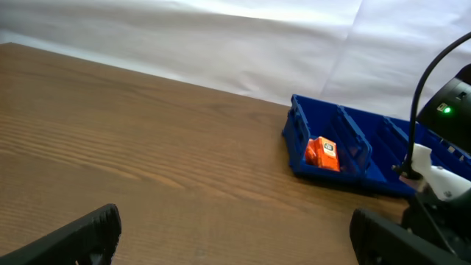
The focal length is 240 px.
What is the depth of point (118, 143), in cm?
36.9
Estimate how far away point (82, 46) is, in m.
0.588
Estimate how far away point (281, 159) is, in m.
0.423
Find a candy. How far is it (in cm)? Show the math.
Position in the image: (323, 154)
Edges: (321, 168), (327, 139)
Apparent size = sqrt((327 - 321)**2 + (168 - 139)**2) = 30 px
True size ~ 5.1 cm
Distance from the camera = focal length * true size / apparent size = 240 * 5.1 / 30 = 40.8 cm
